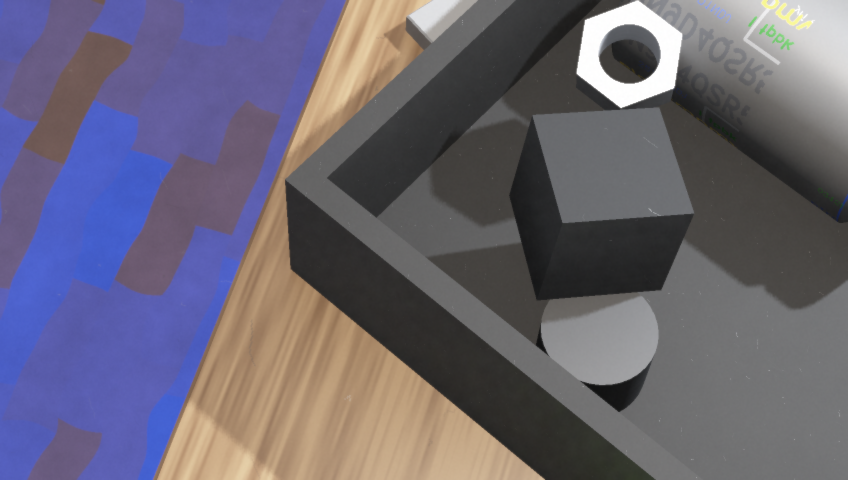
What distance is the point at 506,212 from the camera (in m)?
0.759

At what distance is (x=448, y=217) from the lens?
75.7 cm

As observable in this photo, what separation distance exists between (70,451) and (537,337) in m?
0.715

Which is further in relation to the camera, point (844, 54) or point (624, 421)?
point (844, 54)

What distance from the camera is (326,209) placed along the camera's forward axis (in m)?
0.675

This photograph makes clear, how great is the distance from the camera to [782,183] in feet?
2.529

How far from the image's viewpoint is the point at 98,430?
53.42 inches

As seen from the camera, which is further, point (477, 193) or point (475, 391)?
point (477, 193)

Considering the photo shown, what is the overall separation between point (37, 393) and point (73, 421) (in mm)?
37

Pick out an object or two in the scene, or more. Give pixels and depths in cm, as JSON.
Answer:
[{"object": "nut", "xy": [638, 30], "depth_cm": 72.1}, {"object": "cylinder", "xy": [602, 342], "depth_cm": 69.5}]

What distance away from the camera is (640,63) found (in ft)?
2.466

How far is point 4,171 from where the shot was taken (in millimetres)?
1457

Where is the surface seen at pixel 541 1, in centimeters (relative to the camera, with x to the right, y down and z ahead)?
(4.9, -9.9, 74.8)

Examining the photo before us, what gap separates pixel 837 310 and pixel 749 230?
50mm

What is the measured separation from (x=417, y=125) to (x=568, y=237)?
9.3 centimetres

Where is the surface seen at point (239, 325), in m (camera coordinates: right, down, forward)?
(-0.075, 0.035, 0.734)

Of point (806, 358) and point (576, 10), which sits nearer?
point (806, 358)

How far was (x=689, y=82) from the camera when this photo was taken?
73.7 cm
